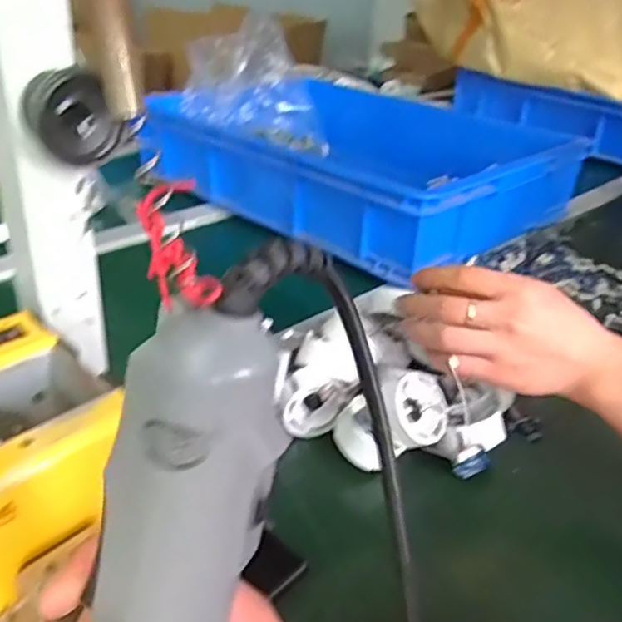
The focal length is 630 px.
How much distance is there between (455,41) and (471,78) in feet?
0.302

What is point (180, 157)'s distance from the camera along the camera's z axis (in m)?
0.936

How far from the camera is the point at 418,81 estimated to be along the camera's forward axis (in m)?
1.939

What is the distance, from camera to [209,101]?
1036 millimetres

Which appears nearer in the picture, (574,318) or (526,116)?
(574,318)

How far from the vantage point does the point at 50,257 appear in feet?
1.306

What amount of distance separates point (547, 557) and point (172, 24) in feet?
8.187

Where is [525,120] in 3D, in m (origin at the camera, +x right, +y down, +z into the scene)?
(0.466, -0.412, 1.366)

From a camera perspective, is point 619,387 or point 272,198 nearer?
point 619,387

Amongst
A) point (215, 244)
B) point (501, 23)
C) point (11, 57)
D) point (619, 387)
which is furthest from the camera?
point (501, 23)

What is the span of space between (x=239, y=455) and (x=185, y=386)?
0.021m

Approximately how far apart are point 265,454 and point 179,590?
47 mm

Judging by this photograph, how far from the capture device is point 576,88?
1.270m

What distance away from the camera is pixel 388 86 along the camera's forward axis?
1.721 m

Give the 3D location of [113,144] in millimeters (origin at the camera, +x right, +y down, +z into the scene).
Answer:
(-114, -96, 363)

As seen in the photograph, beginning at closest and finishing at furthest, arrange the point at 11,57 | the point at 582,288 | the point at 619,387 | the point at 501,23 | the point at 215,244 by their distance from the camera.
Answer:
the point at 11,57, the point at 619,387, the point at 582,288, the point at 215,244, the point at 501,23

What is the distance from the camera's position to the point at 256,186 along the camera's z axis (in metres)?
0.851

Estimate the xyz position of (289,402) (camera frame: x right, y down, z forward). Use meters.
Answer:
(-0.017, 0.073, 0.499)

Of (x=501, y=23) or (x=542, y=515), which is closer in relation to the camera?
(x=542, y=515)

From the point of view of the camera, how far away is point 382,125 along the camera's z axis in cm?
122.0

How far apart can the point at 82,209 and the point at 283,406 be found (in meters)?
0.215

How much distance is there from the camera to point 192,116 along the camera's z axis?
1.045 meters

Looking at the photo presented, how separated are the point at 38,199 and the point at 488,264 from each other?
563mm
